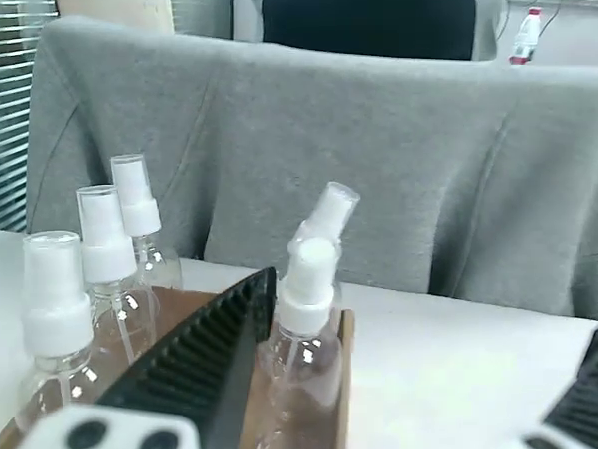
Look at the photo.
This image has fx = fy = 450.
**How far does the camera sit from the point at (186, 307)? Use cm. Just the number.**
28.7

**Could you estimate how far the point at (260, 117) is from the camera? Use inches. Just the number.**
13.3

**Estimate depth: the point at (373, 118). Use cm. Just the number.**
31.2

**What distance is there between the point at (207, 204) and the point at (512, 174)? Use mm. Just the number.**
253

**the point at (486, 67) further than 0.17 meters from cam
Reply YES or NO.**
YES.

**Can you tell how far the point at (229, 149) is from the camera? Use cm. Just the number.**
36.5

